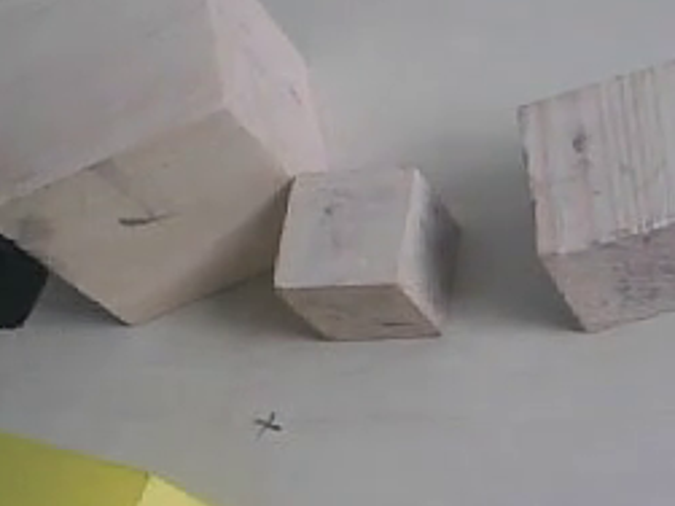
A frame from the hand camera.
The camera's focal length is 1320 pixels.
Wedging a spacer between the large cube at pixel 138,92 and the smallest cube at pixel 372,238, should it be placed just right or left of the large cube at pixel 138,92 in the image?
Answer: right
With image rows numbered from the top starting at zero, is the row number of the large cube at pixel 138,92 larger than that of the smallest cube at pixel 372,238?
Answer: no
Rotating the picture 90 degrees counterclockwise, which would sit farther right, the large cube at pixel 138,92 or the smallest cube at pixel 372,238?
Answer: the smallest cube
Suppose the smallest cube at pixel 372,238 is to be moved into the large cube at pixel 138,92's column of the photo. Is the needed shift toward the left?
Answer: yes
